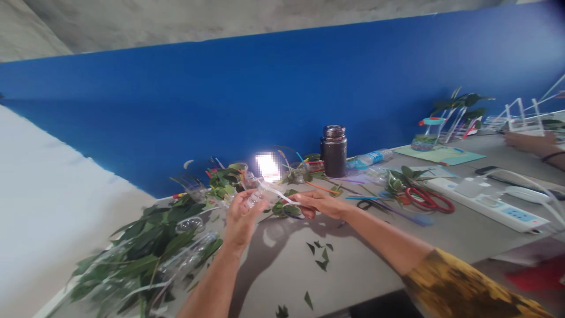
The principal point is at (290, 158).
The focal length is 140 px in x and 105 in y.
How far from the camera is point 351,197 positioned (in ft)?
1.48

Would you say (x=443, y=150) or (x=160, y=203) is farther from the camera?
(x=443, y=150)

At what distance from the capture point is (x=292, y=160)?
22.04 inches

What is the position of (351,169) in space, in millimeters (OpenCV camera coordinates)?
(258, 64, 593)

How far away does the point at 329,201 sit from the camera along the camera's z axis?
29.9 centimetres

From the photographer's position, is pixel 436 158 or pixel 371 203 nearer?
pixel 371 203

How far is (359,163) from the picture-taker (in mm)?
609

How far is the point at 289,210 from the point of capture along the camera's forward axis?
420 millimetres

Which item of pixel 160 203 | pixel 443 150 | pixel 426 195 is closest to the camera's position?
pixel 426 195

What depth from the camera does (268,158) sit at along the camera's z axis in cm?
54.8

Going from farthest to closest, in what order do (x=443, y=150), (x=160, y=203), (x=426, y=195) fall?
(x=443, y=150) → (x=160, y=203) → (x=426, y=195)

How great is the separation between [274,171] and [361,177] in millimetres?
345

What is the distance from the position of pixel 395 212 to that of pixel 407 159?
374mm

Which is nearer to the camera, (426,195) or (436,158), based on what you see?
(426,195)

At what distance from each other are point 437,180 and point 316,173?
1.272 ft

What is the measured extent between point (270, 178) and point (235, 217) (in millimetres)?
285

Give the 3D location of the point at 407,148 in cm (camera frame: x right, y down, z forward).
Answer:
(59.4, -6.7, 70.8)

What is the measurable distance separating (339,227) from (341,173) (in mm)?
258

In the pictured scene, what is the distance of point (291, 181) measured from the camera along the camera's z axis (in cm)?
57.9

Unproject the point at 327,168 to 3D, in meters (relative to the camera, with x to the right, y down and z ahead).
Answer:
(0.148, 0.058, 0.559)

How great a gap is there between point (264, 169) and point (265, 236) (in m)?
0.28

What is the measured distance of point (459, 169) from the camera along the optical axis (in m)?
0.51

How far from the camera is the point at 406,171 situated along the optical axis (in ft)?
1.63
